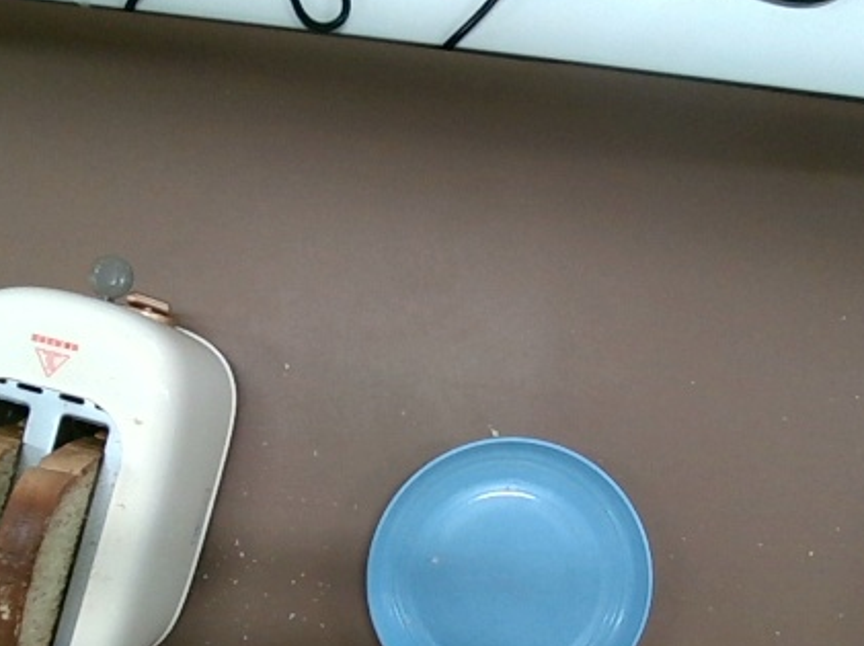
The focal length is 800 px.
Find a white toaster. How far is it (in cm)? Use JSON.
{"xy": [62, 366], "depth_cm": 39.7}
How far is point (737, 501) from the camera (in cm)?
58.2
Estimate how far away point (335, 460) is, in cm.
56.6
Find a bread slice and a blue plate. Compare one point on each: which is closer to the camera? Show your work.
Bread slice: pixel (40, 532), depth ≈ 34.8 cm
Blue plate: pixel (509, 573), depth ≈ 56.5 cm
Depths: 34.8 < 56.5
Closer to the camera: bread slice
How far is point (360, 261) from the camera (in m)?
0.57
